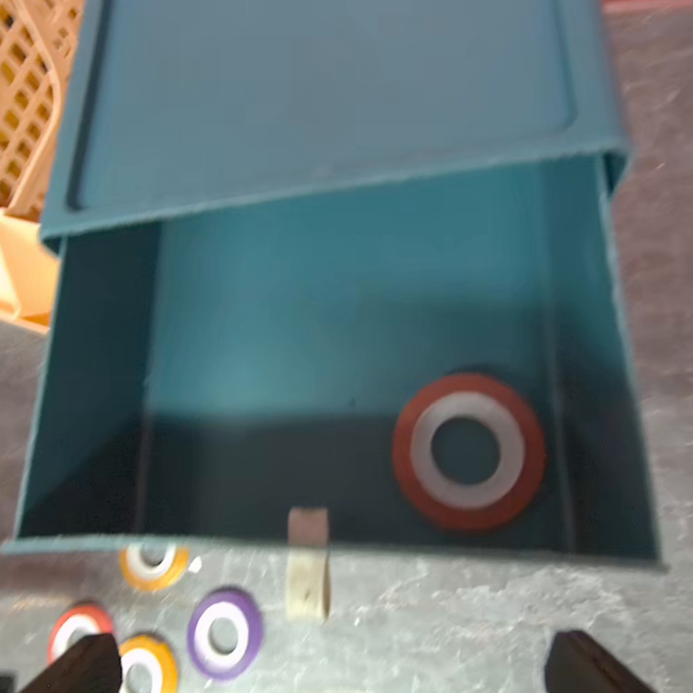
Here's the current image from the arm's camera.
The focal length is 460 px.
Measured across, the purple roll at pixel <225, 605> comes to 5.4 centimetres.
